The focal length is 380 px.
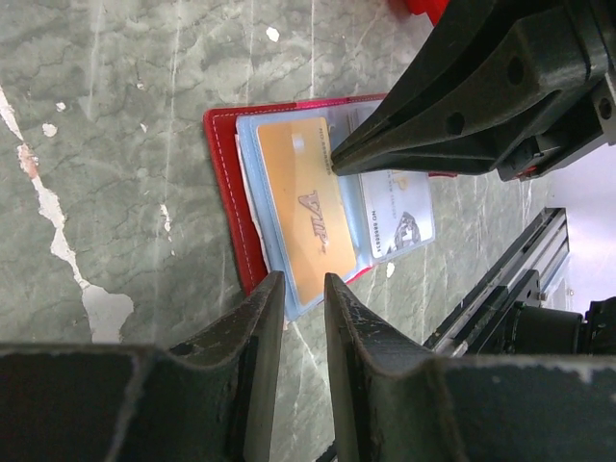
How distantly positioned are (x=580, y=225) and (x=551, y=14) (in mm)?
612

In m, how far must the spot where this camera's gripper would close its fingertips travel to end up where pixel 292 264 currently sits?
0.031

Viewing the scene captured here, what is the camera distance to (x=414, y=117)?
0.154 meters

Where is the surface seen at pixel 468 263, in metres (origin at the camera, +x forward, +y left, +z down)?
(0.343, -0.147, 0.027)

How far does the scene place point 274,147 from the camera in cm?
17.1

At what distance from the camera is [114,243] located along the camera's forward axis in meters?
0.135

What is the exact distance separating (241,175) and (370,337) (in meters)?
0.100

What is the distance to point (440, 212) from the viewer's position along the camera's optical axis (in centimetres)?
30.5

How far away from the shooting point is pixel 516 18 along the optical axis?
0.117 m

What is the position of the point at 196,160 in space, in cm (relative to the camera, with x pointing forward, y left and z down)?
(15.7, 4.6, -3.1)

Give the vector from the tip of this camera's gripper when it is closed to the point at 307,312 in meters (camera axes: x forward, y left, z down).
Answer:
(0.054, 0.001, 0.024)

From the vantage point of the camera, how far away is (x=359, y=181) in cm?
21.1

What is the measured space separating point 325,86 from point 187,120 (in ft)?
0.293

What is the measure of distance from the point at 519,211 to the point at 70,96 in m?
0.459

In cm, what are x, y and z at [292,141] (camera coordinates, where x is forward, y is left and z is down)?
(17.9, 0.7, -4.3)

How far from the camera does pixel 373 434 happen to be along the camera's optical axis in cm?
5.8

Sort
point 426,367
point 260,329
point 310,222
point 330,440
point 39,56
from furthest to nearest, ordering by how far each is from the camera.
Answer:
point 330,440
point 310,222
point 39,56
point 260,329
point 426,367

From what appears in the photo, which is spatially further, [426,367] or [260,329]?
[260,329]

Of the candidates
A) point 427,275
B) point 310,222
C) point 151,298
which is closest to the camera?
point 151,298

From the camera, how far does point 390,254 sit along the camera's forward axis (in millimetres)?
229

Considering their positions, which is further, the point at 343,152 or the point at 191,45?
the point at 343,152

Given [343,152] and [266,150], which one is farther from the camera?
[343,152]

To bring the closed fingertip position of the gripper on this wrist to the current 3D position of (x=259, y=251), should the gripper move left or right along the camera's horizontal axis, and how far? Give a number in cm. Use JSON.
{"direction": "left", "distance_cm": 2.2}

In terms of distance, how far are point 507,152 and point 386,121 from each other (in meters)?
0.053

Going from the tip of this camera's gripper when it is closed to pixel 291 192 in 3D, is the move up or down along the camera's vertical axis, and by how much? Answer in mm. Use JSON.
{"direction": "up", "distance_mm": 38}

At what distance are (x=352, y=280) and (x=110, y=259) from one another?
0.438 feet

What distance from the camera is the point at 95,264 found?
13.1cm
